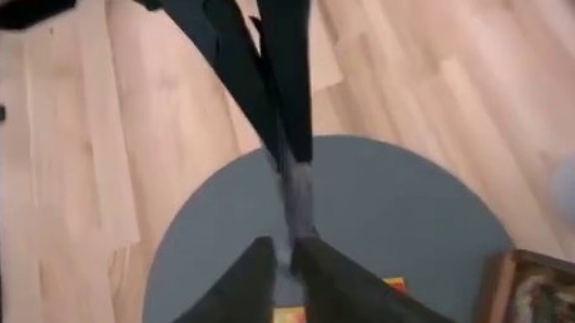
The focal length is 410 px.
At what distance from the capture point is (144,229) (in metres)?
0.45

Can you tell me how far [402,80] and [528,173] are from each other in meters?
0.15

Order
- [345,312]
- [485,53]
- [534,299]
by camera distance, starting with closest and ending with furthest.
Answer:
[345,312], [534,299], [485,53]

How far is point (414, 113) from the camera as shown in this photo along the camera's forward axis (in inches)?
17.30

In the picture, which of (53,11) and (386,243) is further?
(386,243)

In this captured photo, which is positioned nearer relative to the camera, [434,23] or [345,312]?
[345,312]

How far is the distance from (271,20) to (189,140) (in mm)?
382

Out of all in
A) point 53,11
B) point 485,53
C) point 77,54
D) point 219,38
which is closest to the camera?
point 219,38

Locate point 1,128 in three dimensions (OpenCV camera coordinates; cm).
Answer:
(-40.3, -4.8, 53.8)

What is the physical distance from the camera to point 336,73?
18.59 inches

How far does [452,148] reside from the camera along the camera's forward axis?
420 mm

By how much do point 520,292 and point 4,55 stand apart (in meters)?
0.71

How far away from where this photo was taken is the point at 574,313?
0.29 meters

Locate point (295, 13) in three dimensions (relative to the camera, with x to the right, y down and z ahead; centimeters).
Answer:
(0.2, -3.9, 11.1)

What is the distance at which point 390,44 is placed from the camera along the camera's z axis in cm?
47.3

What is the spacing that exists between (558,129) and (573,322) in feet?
0.63

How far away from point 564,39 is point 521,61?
1.80 inches

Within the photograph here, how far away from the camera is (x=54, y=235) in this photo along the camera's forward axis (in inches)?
18.29

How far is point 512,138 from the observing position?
413 millimetres

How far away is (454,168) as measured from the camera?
413mm

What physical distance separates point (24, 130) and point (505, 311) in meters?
0.59

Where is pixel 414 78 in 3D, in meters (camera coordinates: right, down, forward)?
(0.134, -0.088, 0.453)

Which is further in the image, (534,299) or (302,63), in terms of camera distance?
(534,299)
